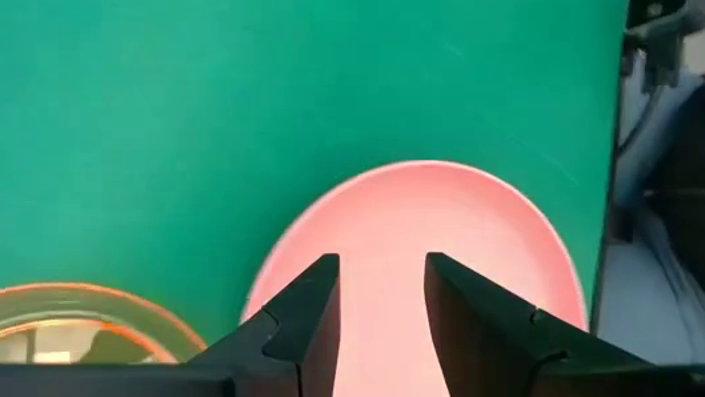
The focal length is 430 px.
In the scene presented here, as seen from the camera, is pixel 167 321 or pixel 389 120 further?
pixel 389 120

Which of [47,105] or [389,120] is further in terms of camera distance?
[389,120]

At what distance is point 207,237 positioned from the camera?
203mm

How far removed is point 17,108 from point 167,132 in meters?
0.059

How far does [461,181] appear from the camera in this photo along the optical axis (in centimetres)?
23.2

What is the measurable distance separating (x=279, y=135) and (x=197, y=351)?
11.1 cm

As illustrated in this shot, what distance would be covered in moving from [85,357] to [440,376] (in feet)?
0.595

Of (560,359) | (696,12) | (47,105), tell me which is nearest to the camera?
(560,359)

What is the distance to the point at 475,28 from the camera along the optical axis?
27.8 cm

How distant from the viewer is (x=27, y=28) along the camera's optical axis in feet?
0.590

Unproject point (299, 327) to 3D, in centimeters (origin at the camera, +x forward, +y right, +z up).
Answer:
(6.8, -0.8, -2.0)

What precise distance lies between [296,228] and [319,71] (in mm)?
91

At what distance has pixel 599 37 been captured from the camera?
0.322 meters

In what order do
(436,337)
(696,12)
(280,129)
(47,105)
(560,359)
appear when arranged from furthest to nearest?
1. (696,12)
2. (280,129)
3. (47,105)
4. (436,337)
5. (560,359)

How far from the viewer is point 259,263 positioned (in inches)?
8.34

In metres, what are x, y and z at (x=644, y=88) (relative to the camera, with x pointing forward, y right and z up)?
(0.336, 0.224, 0.084)

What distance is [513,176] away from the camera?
0.920 feet

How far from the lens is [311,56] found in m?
0.231

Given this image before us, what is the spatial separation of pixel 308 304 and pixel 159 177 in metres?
0.148

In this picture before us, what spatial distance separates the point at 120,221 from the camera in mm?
188

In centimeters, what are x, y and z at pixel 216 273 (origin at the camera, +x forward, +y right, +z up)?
(20.3, -6.5, -3.6)

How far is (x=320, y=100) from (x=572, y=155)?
18.5cm

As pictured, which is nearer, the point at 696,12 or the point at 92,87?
the point at 92,87
